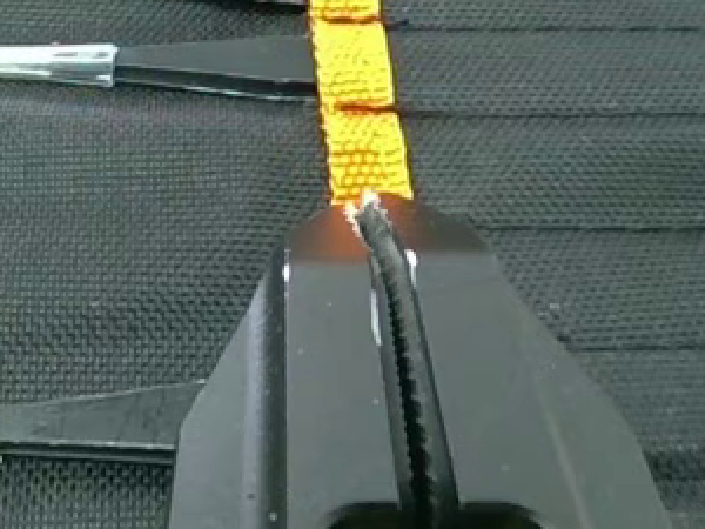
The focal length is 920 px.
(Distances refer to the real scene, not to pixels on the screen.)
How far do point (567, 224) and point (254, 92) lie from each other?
4.4 cm

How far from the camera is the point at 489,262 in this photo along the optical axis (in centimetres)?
8.3

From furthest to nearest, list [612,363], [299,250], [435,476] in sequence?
[612,363] → [299,250] → [435,476]

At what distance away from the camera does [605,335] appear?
0.357 ft

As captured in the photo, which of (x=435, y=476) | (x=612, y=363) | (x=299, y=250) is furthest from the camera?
(x=612, y=363)

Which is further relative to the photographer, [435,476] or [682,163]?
[682,163]

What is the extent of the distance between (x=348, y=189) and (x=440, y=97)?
19 mm

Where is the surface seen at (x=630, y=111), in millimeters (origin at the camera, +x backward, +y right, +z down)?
(-124, 37, -20)

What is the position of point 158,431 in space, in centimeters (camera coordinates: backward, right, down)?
(-9.6, -2.0, 1.7)

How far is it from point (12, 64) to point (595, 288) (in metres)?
0.079

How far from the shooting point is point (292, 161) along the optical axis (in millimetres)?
117

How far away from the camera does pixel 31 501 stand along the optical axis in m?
0.094

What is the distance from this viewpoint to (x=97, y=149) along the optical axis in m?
0.114

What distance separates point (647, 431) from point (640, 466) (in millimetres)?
38

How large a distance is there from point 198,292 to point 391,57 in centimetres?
4.3

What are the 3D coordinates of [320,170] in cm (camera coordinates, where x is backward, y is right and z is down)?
(-11.7, -0.4, -1.2)

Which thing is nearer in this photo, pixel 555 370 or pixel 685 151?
pixel 555 370

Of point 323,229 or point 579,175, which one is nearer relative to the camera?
point 323,229

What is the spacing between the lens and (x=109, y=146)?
11.4 centimetres

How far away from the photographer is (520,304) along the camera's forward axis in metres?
0.078

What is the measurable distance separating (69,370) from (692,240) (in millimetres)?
76

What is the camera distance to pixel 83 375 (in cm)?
10.2

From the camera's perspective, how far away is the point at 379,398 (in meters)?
0.066
